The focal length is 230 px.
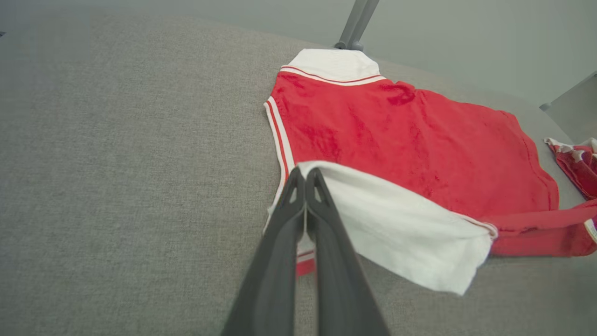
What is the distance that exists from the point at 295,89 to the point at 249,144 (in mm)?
105

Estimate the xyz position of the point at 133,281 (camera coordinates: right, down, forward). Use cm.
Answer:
(-11.7, 8.5, 15.5)

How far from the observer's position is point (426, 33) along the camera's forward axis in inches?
26.97

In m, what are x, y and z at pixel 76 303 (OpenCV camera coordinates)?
(-0.149, 0.095, 0.140)

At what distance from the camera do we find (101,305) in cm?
14.4

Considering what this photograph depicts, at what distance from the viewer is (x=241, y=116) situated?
24.7 cm

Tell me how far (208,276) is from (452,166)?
303mm

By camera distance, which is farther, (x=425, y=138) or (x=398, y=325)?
(x=425, y=138)

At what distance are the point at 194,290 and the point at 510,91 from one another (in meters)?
1.230

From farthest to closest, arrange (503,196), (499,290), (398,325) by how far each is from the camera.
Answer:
(503,196), (499,290), (398,325)

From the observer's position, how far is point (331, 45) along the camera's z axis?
0.691 metres

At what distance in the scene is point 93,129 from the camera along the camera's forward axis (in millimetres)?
201

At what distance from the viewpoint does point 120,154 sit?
19.5 cm

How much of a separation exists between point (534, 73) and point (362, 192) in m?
1.142

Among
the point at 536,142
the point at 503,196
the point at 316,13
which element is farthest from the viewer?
the point at 316,13

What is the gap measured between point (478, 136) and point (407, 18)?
19.03 inches

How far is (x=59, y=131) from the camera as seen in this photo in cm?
19.3

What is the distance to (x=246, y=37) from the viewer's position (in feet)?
1.115

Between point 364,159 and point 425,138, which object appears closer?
point 364,159

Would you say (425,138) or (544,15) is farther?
(544,15)

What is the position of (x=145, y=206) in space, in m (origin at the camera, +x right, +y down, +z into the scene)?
(-0.124, 0.036, 0.180)

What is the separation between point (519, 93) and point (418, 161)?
100.7 cm

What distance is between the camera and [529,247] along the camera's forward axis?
0.849 ft
